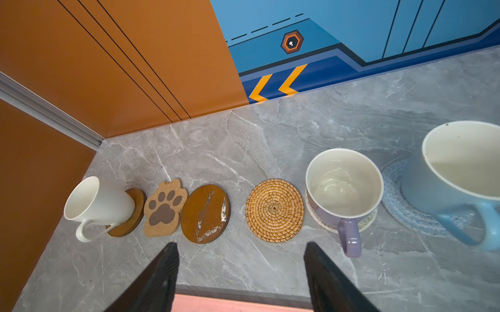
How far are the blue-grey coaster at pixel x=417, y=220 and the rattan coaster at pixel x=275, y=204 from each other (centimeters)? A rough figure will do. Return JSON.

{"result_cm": 20}

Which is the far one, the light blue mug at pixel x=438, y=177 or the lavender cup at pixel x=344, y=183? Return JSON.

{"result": "lavender cup"}

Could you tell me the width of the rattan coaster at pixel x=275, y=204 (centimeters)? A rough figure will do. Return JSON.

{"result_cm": 10}

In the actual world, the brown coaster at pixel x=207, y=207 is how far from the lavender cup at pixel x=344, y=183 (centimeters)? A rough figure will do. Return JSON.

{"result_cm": 26}

